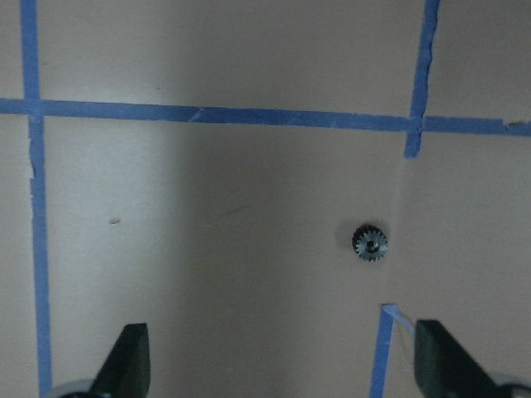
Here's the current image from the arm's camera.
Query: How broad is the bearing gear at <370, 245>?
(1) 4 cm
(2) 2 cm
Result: 2
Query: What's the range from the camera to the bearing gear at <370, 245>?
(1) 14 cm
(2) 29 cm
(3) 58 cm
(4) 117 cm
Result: 2
